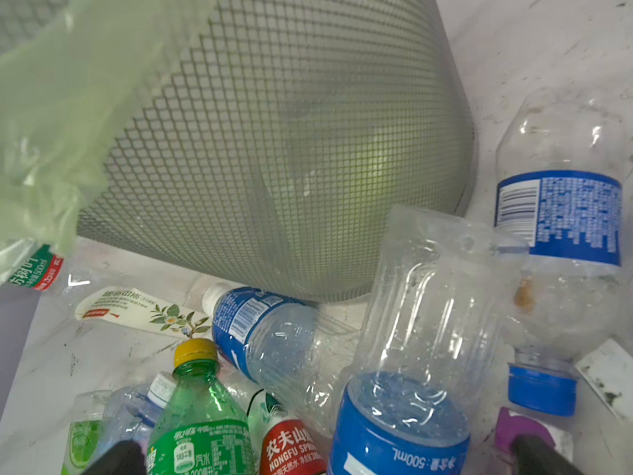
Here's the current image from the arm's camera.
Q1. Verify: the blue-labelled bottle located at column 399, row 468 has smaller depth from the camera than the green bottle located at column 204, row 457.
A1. Yes

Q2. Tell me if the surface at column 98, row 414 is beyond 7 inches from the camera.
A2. Yes

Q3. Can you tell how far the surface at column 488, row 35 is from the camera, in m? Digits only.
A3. 0.307

